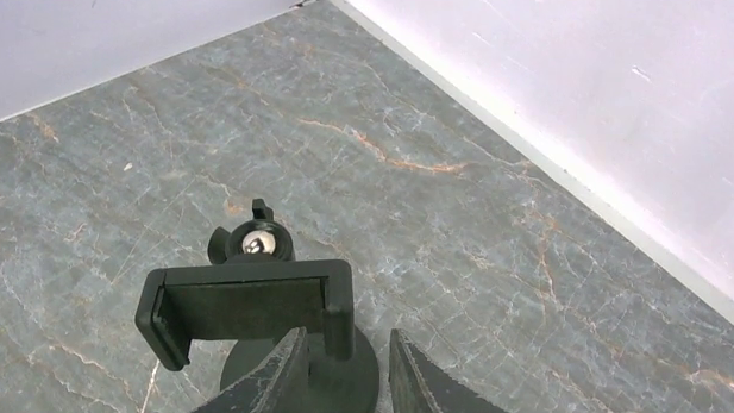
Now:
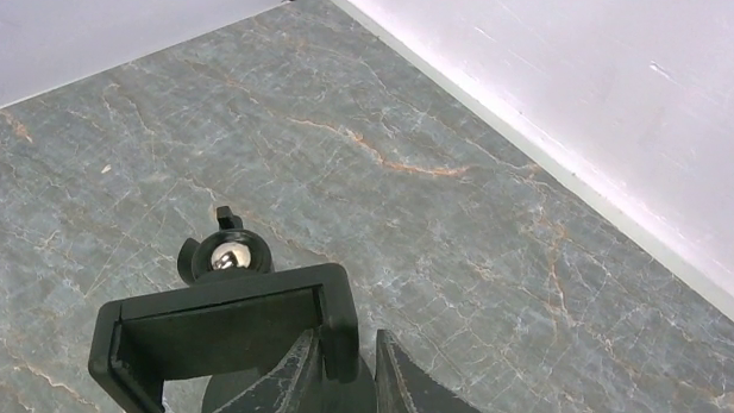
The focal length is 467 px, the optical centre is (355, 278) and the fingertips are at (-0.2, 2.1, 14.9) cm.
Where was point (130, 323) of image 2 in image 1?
[171, 288]
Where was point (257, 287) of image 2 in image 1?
[275, 272]
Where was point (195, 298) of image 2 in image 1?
[225, 274]
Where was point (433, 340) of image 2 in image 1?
[431, 323]
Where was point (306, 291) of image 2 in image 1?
[314, 280]
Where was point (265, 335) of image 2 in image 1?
[279, 312]
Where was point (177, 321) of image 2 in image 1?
[209, 292]
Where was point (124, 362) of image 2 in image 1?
[163, 318]
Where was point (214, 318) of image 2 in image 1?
[239, 293]
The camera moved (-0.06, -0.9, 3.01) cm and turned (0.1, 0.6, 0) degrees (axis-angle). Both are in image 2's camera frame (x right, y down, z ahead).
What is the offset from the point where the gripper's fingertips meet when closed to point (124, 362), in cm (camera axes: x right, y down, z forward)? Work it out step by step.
Same point in image 1: (163, 318)
Lens distortion: small
With the camera's turn undone = (163, 318) rotated by (-0.1, -0.6, 0) degrees = (157, 319)
Parallax in y = 319 − 362 = -43 px
Pixels from centre = 319 − 278 = 41 px
Depth = (focal length × move down − pixels from centre × move ahead) / parallax = (467 × (-0.9) − 41 × 3.01) / (-43) = (-420.3 − 123.41) / (-43) = -543.71 / (-43) = 12.6 cm
Right of the camera = (x − centre x) × depth / focal length = (124 − 355) × 12.6 / 467 = -6.2 cm
Down from the camera = (y − centre y) × depth / focal length = (362 − 278) × 12.6 / 467 = 2.3 cm
Offset = (right, down, depth) − fingertips = (-6.2, 2.3, 12.6) − (-0.2, 2.1, 14.9) = (-6.0, 0.2, -2.3) cm
Between the fingers? no
